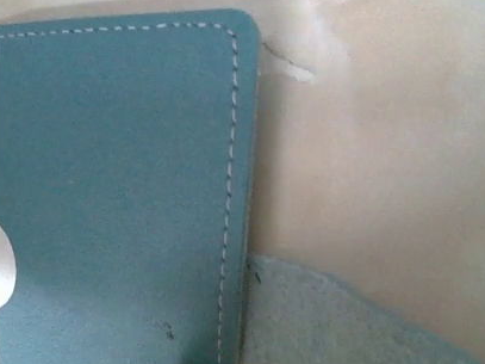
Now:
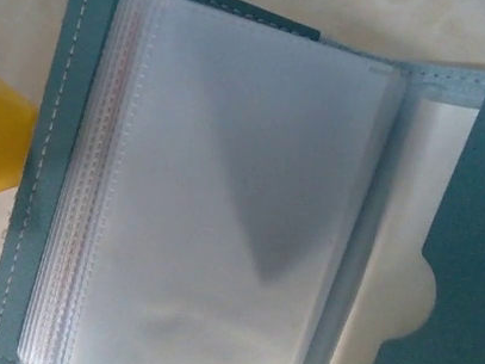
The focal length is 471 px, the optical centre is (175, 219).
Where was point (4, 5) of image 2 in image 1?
out of view
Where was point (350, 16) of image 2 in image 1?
out of view
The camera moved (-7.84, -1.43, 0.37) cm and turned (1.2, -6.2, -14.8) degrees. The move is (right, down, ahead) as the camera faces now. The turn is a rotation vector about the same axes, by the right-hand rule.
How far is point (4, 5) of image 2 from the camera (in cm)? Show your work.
Same point in image 1: out of view, so can't triangulate
Depth ≈ 21.2 cm
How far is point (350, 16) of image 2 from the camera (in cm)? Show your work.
Same point in image 1: out of view, so can't triangulate
Depth ≈ 12.3 cm
